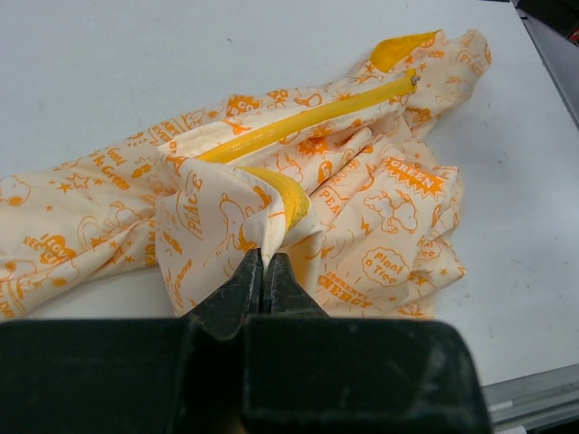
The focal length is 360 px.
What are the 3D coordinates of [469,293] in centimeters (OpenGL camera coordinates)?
(24.4, -9.5, -46.0)

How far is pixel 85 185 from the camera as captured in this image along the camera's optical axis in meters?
0.390

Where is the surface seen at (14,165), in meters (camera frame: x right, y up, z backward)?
(-0.312, 0.064, -0.409)

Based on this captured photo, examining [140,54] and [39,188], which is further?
[140,54]

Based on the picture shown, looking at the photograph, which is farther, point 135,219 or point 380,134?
point 380,134

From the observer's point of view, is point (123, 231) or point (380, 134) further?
point (380, 134)

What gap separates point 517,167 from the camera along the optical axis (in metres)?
0.552

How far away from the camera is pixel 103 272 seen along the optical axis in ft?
1.234

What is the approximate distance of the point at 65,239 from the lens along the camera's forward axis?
0.368 m

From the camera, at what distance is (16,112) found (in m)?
0.433

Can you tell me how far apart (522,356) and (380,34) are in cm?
53.3

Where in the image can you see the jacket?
(226, 217)

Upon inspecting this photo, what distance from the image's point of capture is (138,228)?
0.377m

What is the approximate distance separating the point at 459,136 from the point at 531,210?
0.154 m

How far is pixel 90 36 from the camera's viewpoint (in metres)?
0.492

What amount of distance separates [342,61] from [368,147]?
23.5 cm

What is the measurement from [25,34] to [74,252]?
330 mm

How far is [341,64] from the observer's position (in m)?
0.562
